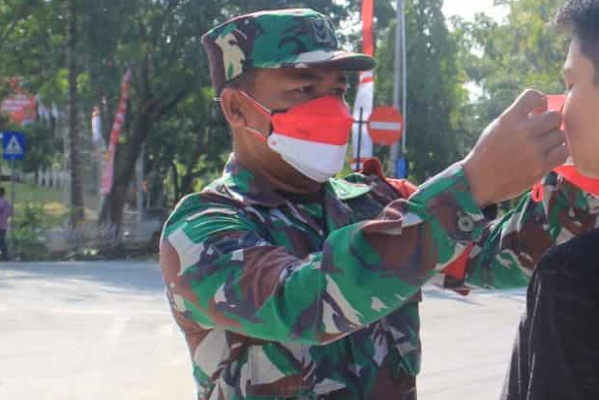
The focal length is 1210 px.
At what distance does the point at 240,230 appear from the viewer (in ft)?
7.22

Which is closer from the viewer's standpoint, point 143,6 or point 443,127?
point 143,6

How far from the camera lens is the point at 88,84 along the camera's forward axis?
29805 mm

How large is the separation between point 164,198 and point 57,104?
925cm

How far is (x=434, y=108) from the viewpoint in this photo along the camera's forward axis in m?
38.7

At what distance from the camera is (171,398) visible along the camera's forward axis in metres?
8.42

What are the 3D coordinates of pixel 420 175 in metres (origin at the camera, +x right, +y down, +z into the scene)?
(3.93, -0.79, 39.18)

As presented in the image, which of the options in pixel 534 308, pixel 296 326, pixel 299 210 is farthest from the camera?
pixel 299 210

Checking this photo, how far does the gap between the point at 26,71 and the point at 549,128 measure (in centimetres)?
2849

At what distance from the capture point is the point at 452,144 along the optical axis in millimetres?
39554

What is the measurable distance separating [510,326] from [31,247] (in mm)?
15910

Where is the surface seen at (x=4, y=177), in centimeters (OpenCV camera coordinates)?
(-1529, -116, 6469)

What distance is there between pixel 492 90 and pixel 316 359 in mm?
44111

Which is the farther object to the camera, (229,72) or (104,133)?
(104,133)

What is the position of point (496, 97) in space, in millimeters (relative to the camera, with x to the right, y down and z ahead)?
(7276, -3791, 44247)

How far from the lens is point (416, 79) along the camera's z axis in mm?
38389

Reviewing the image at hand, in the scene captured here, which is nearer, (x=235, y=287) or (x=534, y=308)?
(x=534, y=308)

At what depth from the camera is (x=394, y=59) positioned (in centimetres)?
3403

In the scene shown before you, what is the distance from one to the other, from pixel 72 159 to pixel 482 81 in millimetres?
22625

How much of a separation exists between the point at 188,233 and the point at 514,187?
2.03 ft

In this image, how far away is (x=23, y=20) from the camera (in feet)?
95.6

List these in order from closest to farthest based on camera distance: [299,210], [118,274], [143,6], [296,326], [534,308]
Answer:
1. [534,308]
2. [296,326]
3. [299,210]
4. [118,274]
5. [143,6]

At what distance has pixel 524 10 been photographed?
37.0 meters
